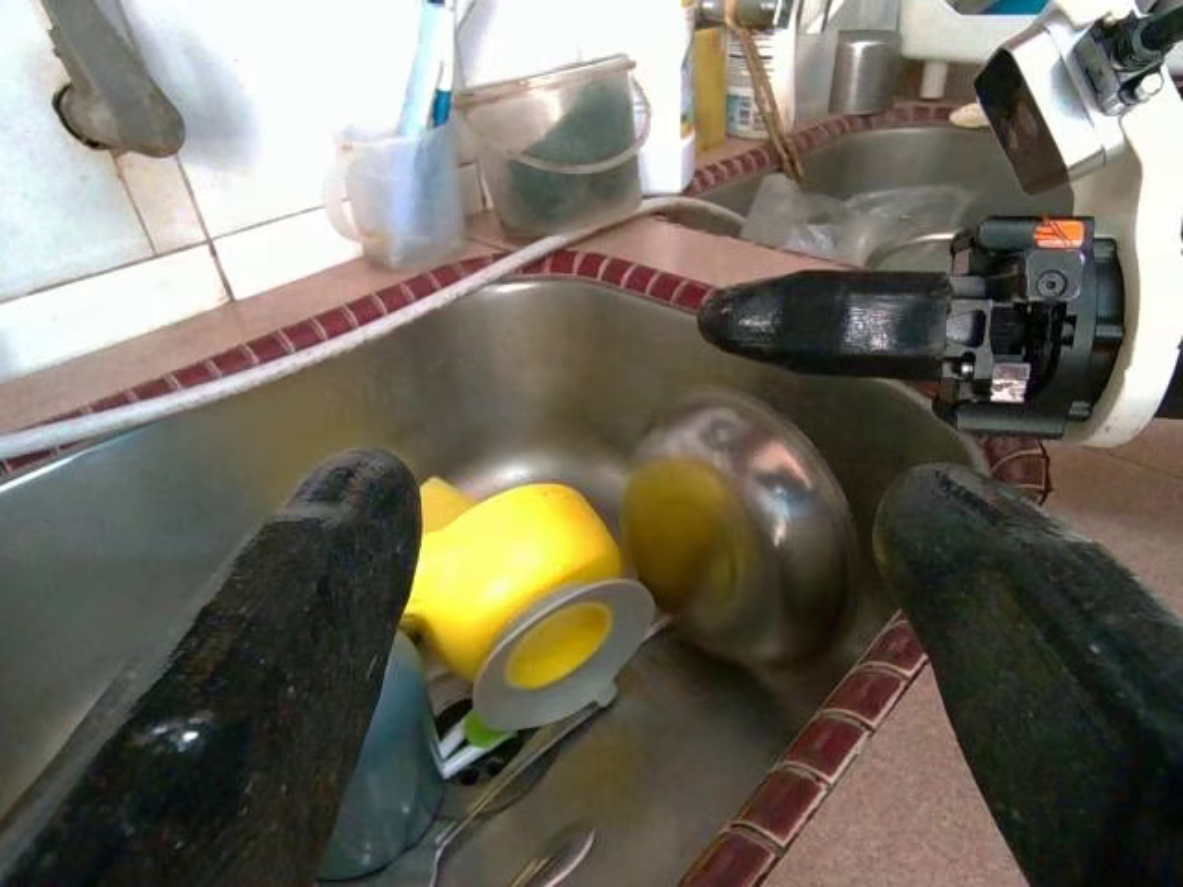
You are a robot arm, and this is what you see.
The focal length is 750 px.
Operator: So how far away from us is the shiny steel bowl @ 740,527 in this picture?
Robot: 31 cm
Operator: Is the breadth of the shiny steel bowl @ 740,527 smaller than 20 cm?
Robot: Yes
